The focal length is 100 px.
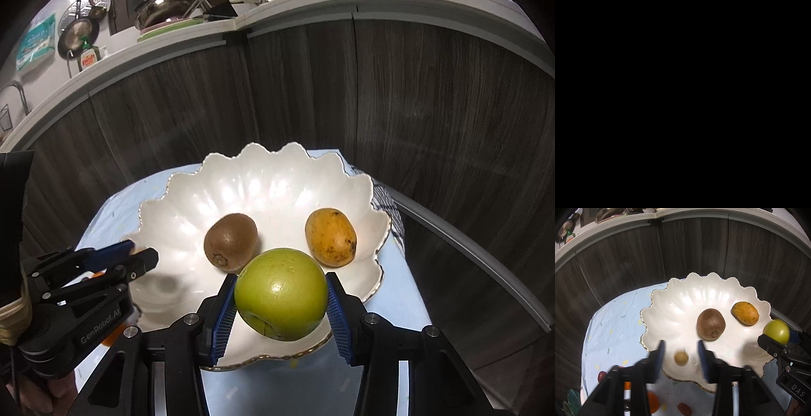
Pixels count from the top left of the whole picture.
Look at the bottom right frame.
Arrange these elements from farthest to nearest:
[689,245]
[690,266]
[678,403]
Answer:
[690,266], [689,245], [678,403]

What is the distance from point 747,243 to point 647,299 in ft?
1.37

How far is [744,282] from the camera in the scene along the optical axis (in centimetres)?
36.1

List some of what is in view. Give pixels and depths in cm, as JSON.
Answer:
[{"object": "white dish", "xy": [676, 310], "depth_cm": 25.6}]

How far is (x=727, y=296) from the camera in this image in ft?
0.87

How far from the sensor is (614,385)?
40 mm

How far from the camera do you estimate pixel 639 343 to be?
20.8 centimetres

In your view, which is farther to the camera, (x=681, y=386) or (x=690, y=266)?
(x=690, y=266)

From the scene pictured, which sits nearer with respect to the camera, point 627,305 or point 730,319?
point 730,319

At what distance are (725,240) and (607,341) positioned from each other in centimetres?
52.7

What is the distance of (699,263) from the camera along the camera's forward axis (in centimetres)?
44.8

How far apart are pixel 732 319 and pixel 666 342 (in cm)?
16.8

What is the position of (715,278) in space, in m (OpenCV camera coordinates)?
(0.095, -0.098, 0.271)

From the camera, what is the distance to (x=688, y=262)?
18.67 inches

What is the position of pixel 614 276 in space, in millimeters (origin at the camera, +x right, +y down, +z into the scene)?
(-322, -169, 367)

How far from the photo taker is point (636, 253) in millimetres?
408

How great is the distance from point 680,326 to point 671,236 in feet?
1.56

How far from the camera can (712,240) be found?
0.33 m
